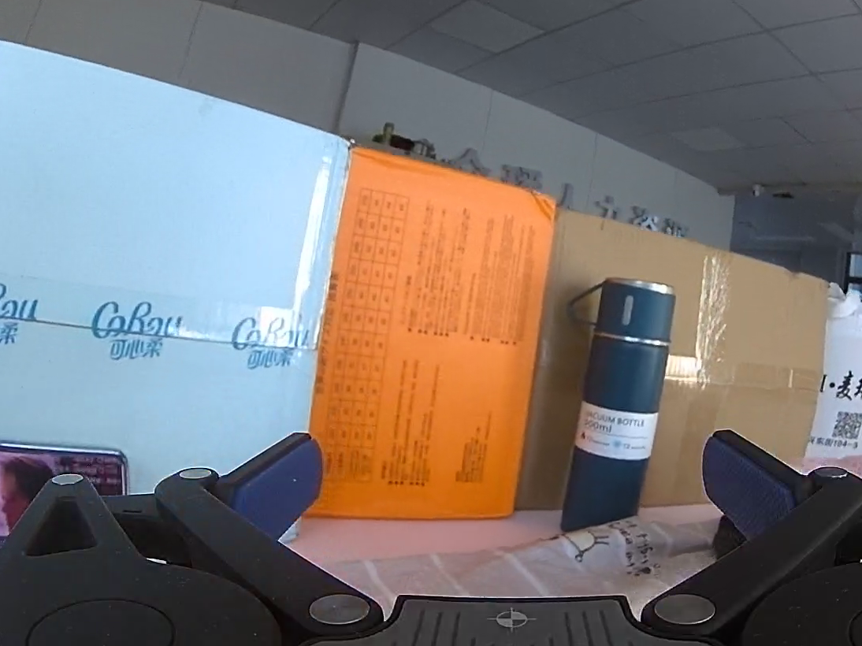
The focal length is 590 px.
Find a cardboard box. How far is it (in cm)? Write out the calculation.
Location: (440, 258)
Edge pixels: (404, 518), (452, 170)
Size in pixels = sqrt((452 - 404)^2 + (518 - 170)^2) = 351 px
Physical size ≈ 28.4 cm
Depth = focal length * physical size / size in pixels = 590 * 28.4 / 351 = 47.7 cm
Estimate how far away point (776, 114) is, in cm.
396.4
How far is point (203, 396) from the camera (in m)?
0.31
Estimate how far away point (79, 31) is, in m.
2.78
